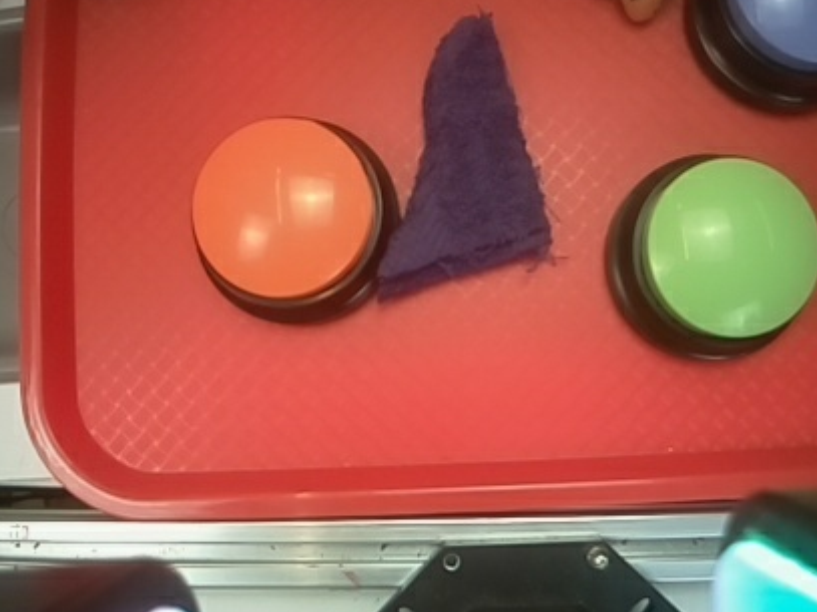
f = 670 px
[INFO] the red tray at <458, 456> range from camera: 0.29m
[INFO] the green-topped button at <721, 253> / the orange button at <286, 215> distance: 0.17m
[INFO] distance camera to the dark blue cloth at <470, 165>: 0.28m
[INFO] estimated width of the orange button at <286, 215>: 0.08m
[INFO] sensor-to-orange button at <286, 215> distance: 0.26m
